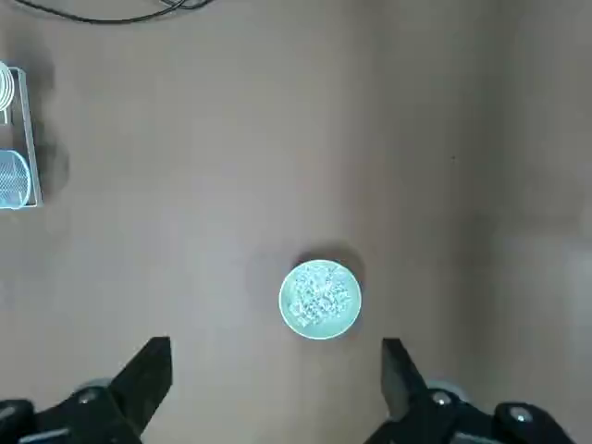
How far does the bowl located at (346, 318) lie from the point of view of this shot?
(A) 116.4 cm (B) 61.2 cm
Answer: (B)
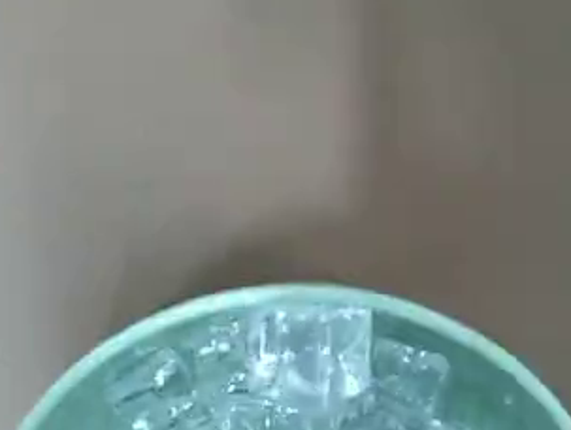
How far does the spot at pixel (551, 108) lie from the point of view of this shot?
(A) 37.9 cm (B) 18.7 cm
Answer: (B)
